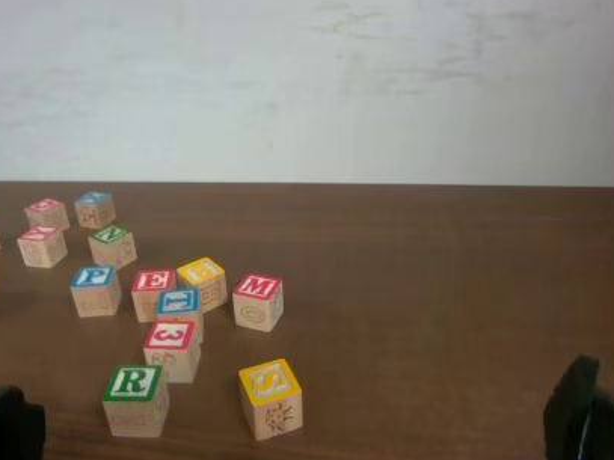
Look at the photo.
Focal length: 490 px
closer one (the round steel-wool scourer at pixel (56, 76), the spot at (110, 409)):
No round steel-wool scourer in this image.
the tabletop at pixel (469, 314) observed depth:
0.40 metres.
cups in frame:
False.
